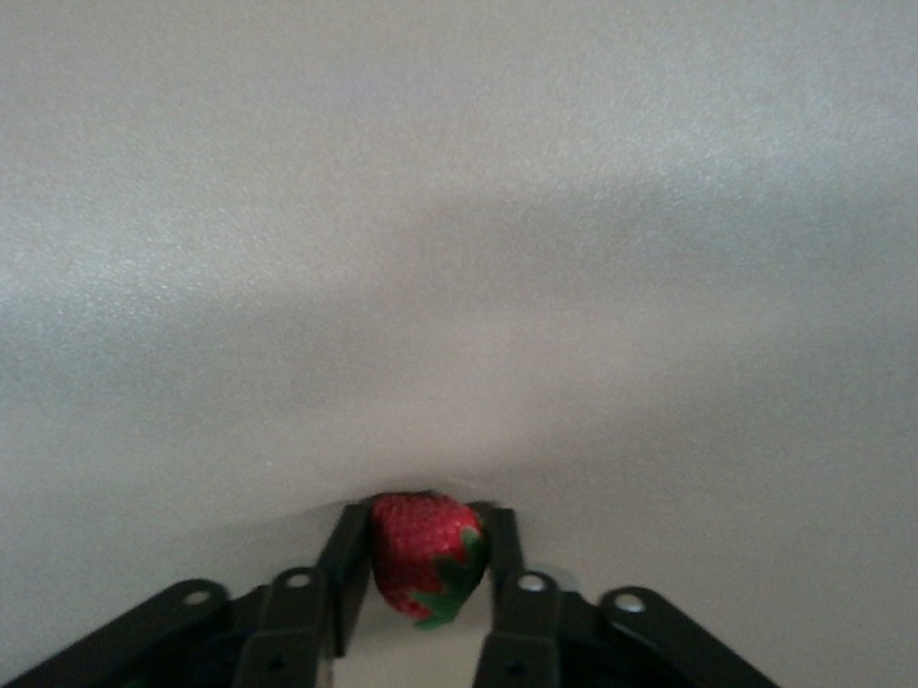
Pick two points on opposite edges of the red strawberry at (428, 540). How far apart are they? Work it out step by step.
Actual size ≈ 3.4 cm
Endpoints: (427, 492), (432, 626)
Size in the image = √((432 − 427)² + (626 − 492)²) = 134 px
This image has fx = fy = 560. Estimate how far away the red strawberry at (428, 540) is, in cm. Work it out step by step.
Depth = focal length × actual size ÷ size in the image = 560 × 3.4 ÷ 134 = 14.2 cm
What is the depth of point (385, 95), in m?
0.138
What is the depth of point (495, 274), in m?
0.147
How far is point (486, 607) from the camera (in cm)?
16.4
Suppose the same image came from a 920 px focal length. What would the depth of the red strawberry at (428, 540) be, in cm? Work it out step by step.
Depth = focal length × actual size ÷ size in the image = 920 × 3.4 ÷ 134 = 23.3 cm
